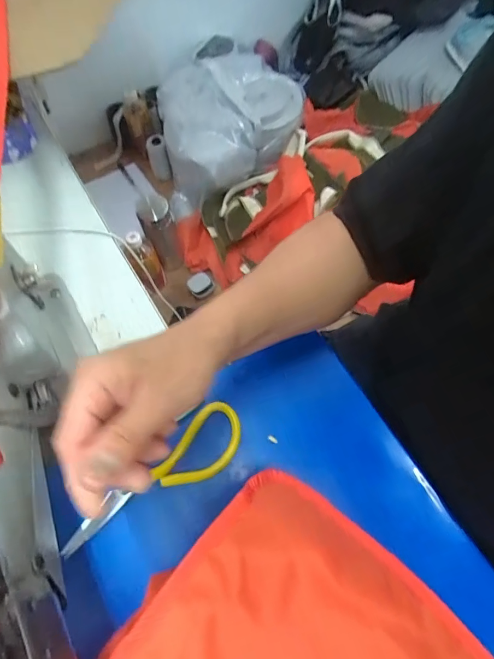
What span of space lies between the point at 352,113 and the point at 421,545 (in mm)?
1096

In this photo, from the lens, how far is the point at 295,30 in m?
1.17

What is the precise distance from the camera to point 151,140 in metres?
1.04

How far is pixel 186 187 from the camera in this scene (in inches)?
38.49

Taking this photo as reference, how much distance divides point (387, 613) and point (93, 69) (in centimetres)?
107.0

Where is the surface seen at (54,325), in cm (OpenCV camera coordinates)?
(-22.1, -0.5, 45.0)

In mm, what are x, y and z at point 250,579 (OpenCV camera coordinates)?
(2, 165, 264)

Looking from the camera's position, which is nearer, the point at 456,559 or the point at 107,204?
the point at 456,559

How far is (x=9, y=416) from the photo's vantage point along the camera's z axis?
290 mm

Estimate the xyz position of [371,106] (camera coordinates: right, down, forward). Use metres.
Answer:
(0.330, -0.595, 1.058)

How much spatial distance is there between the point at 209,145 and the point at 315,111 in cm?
35.6

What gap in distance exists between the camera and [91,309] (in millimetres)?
495

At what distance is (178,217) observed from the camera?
3.312ft

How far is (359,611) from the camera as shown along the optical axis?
30.0cm

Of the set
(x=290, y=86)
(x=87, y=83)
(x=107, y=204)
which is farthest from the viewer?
(x=107, y=204)

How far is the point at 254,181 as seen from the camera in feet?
3.40

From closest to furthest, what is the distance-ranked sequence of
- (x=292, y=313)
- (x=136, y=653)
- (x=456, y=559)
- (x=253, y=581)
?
(x=136, y=653)
(x=253, y=581)
(x=292, y=313)
(x=456, y=559)

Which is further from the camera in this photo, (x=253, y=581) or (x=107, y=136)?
(x=107, y=136)

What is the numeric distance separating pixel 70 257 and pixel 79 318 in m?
0.10

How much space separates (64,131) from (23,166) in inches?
22.95

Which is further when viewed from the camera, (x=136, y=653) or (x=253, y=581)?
(x=253, y=581)

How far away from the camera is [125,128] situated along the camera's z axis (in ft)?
3.56

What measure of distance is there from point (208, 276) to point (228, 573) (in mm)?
779
